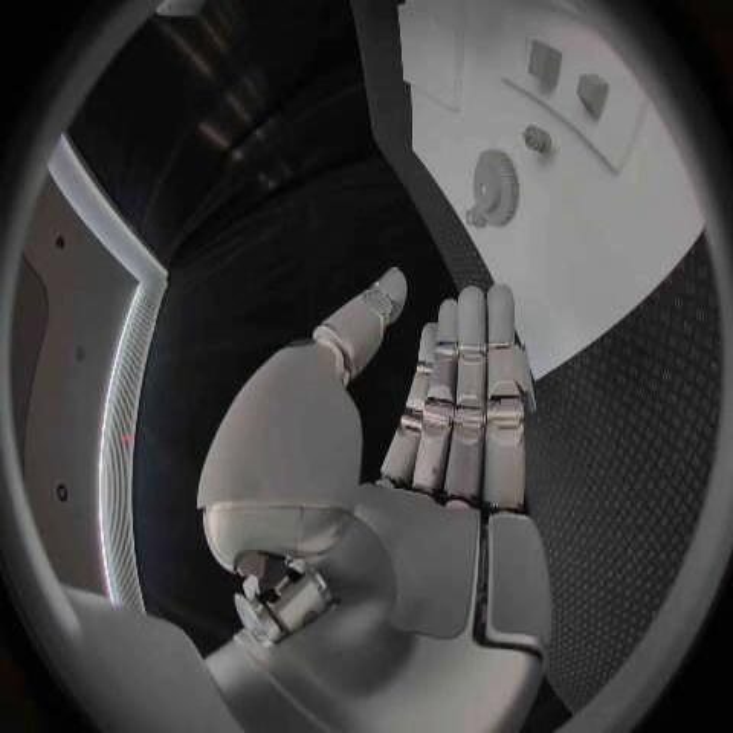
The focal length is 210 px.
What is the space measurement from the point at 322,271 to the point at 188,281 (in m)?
1.08

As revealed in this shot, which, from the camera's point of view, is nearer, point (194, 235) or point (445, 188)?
point (445, 188)

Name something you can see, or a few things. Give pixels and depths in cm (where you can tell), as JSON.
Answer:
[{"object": "board", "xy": [642, 260]}, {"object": "gear", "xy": [495, 185], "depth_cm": 14.3}]

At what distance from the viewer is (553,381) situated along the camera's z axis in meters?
0.15

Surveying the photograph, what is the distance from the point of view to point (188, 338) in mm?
975

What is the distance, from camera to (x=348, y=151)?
106.6 cm

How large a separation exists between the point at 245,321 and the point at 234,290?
219mm

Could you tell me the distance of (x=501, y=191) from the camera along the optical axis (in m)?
0.14

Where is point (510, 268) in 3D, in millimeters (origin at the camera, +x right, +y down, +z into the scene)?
(146, -84, 178)

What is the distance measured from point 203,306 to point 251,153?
0.81m

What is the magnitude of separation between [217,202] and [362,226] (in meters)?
1.05

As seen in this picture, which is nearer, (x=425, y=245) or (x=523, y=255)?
(x=523, y=255)

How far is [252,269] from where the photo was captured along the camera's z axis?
1013 mm

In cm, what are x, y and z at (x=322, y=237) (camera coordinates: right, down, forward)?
(-24.5, -55.4, 99.7)

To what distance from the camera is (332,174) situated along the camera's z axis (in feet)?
3.71

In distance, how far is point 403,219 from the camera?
38.52 inches

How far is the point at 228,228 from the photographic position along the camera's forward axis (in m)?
1.16

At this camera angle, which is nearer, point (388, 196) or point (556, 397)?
point (556, 397)
